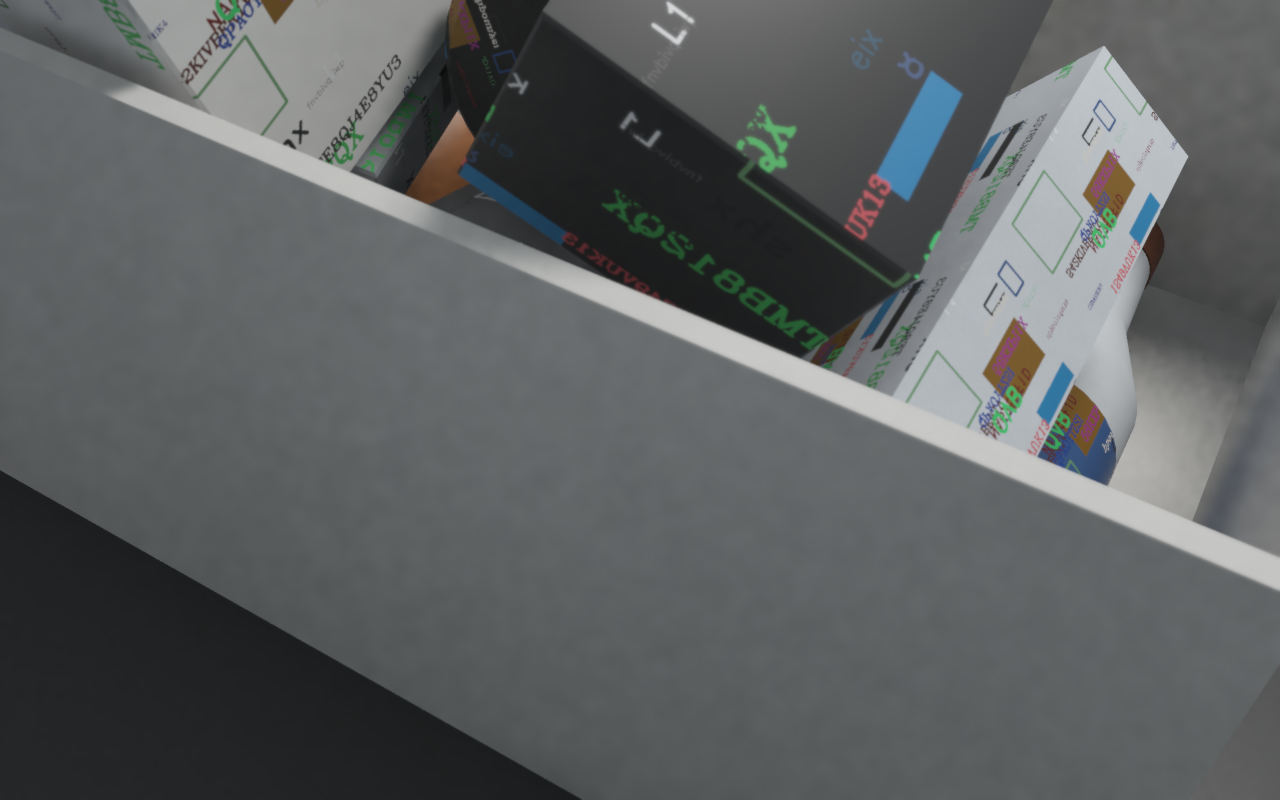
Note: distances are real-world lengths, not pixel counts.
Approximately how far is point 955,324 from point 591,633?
10.7 cm

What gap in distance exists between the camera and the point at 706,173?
9.72 inches

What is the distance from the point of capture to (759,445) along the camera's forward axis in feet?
0.77

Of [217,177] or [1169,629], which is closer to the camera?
[1169,629]

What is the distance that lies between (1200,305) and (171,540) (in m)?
0.37

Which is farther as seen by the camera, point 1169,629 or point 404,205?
point 404,205

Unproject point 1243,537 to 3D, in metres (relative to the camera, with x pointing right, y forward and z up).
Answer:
(0.118, 0.263, -0.027)

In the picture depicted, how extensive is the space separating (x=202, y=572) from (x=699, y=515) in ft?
0.64

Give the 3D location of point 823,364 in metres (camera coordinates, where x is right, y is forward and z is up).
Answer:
(0.045, 0.332, 0.009)

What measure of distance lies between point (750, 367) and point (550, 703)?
138 millimetres

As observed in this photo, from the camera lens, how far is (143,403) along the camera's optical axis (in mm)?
346

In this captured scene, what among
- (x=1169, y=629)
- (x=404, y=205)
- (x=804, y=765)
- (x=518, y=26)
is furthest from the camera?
(x=518, y=26)

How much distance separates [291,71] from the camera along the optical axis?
12.14 inches

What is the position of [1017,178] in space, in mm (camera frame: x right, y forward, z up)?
(93, 332, 54)

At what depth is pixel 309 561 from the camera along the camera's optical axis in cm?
35.1

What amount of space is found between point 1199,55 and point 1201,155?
0.122 ft

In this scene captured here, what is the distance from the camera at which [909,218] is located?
0.25 m

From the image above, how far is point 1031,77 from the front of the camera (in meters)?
0.49

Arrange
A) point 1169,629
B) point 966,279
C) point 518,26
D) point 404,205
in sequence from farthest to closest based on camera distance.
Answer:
point 518,26, point 966,279, point 404,205, point 1169,629

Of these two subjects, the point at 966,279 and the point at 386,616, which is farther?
the point at 386,616

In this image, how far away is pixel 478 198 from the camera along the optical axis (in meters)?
0.36

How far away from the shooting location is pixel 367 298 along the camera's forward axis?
0.27m

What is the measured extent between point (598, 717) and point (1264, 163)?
0.31 m
